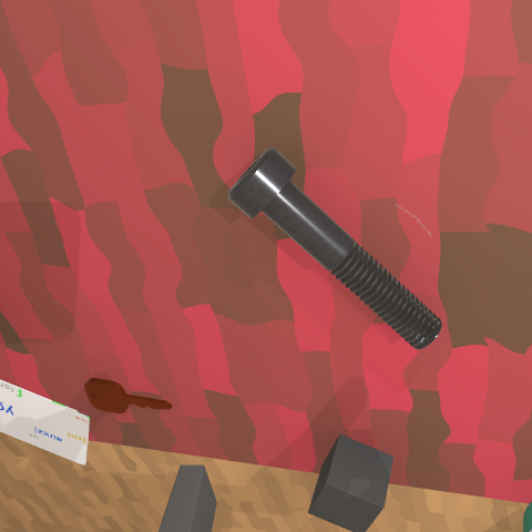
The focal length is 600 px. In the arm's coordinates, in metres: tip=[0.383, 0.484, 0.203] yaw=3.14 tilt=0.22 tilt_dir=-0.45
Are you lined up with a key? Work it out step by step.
Key: pixel (118, 397)
Going straight down, the gripper lands at: (456, 210)
Offset right in the image: about -0.173 m
Offset up in the image: about -0.129 m
Image right, in the arm's axes = (cos(yaw), sin(yaw)) = (cos(3.14), sin(3.14)) = (-1.000, 0.002)
Image up, in the arm's axes = (-sin(yaw), cos(yaw)) = (-0.002, -1.000)
Move = offset right * image right + offset up * image up = -0.173 * (-1.000, 0.002) + (-0.129) * (-0.002, -1.000) = (0.173, 0.129) m
New position = tip + move = (0.383, 0.484) + (0.173, 0.129) = (0.556, 0.613) m
Length of the move = sqrt(0.173^2 + 0.129^2) = 0.216 m
Lined up (within 0.02 m)? 0.216 >= 0.02, so no
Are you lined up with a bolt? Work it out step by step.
Bolt: pixel (331, 246)
Going straight down, the gripper lands at: (456, 210)
Offset right in the image: about -0.043 m
Offset up in the image: about -0.008 m
Image right, in the arm's axes = (cos(yaw), sin(yaw)) = (cos(3.14), sin(3.14)) = (-1.000, 0.002)
Image up, in the arm's axes = (-sin(yaw), cos(yaw)) = (-0.002, -1.000)
Move = offset right * image right + offset up * image up = -0.043 * (-1.000, 0.002) + (-0.008) * (-0.002, -1.000) = (0.043, 0.008) m
New position = tip + move = (0.383, 0.484) + (0.043, 0.008) = (0.426, 0.492) m
Length of the move = sqrt(0.043^2 + 0.008^2) = 0.044 m
Lined up (within 0.02 m)? 0.044 >= 0.02, so no
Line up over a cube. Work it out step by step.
Cube: pixel (351, 484)
Going straight down, the gripper lands at: (456, 210)
Offset right in the image: about -0.039 m
Offset up in the image: about -0.139 m
Image right, in the arm's axes = (cos(yaw), sin(yaw)) = (cos(3.14), sin(3.14)) = (-1.000, 0.002)
Image up, in the arm's axes = (-sin(yaw), cos(yaw)) = (-0.002, -1.000)
Move = offset right * image right + offset up * image up = -0.039 * (-1.000, 0.002) + (-0.139) * (-0.002, -1.000) = (0.039, 0.139) m
New position = tip + move = (0.383, 0.484) + (0.039, 0.139) = (0.422, 0.623) m
Length of the move = sqrt(0.039^2 + 0.139^2) = 0.144 m
Lined up to begin with (within 0.02 m)? 0.144 >= 0.02, so no
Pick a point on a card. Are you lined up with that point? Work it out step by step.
Card: pixel (21, 413)
Going straight down, the gripper lands at: (456, 210)
Offset right in the image: about -0.249 m
Offset up in the image: about -0.162 m
Image right, in the arm's axes = (cos(yaw), sin(yaw)) = (cos(3.14), sin(3.14)) = (-1.000, 0.002)
Image up, in the arm's axes = (-sin(yaw), cos(yaw)) = (-0.002, -1.000)
Move = offset right * image right + offset up * image up = -0.249 * (-1.000, 0.002) + (-0.162) * (-0.002, -1.000) = (0.249, 0.162) m
New position = tip + move = (0.383, 0.484) + (0.249, 0.162) = (0.632, 0.646) m
Length of the move = sqrt(0.249^2 + 0.162^2) = 0.297 m
Lined up (within 0.02 m)? 0.297 >= 0.02, so no
